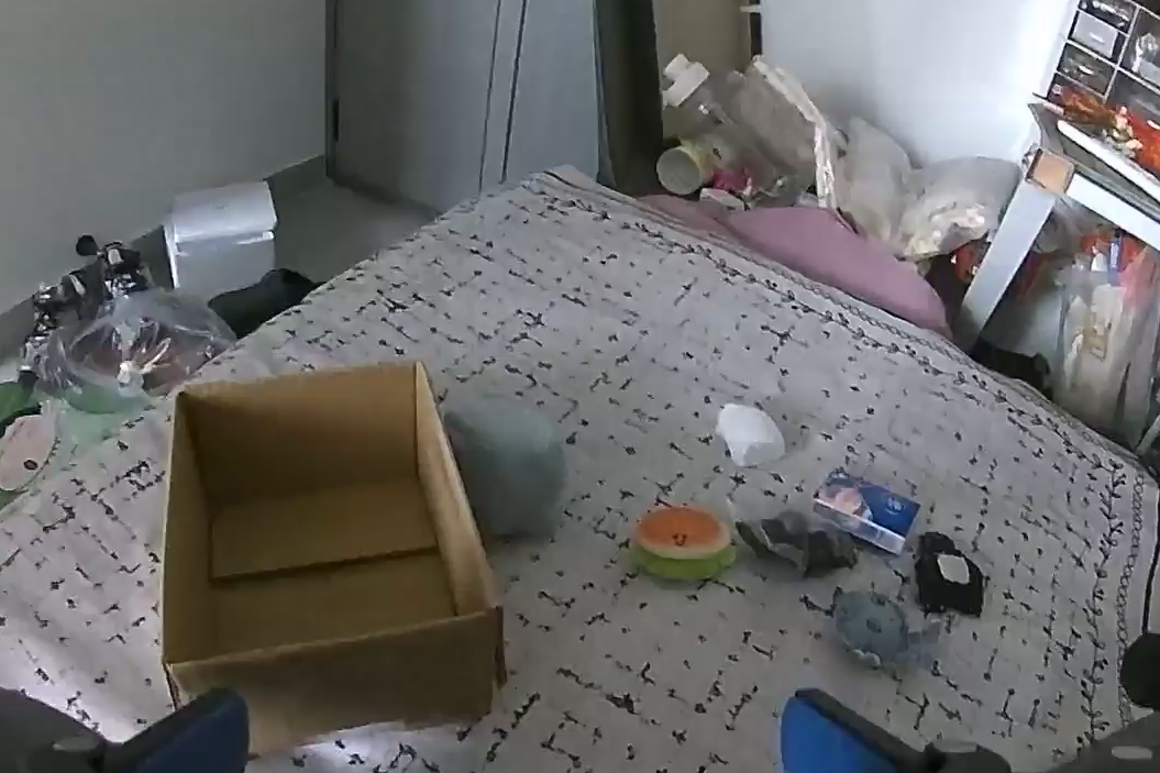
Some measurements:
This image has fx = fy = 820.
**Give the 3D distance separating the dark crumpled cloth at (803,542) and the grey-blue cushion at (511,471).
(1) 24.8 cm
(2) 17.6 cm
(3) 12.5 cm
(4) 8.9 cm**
(2) 17.6 cm

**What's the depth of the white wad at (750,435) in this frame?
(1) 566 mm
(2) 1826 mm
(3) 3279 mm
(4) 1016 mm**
(1) 566 mm

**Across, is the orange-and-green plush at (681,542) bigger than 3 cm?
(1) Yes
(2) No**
(1) Yes

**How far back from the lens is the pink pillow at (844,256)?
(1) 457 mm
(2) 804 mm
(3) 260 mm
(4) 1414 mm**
(2) 804 mm

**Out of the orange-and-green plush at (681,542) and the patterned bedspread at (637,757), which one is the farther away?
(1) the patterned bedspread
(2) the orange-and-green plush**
(2) the orange-and-green plush

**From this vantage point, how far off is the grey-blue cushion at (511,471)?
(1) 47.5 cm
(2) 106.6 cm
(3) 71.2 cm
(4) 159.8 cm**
(1) 47.5 cm

